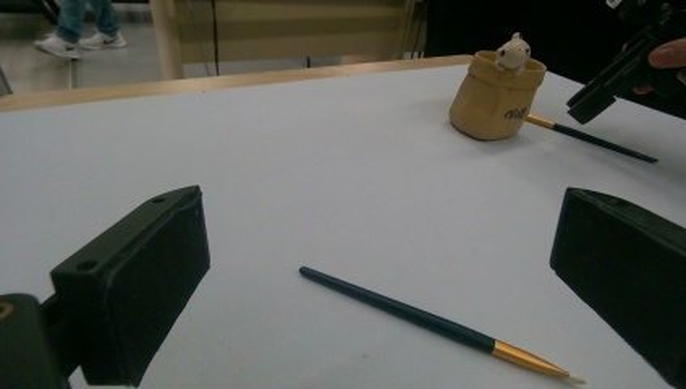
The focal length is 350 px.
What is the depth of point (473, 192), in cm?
29.9
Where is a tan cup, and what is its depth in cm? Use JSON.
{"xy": [494, 99], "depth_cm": 35.4}
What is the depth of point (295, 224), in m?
0.240
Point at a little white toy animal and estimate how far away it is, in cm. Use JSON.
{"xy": [513, 52], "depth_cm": 32.1}
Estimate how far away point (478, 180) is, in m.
0.315
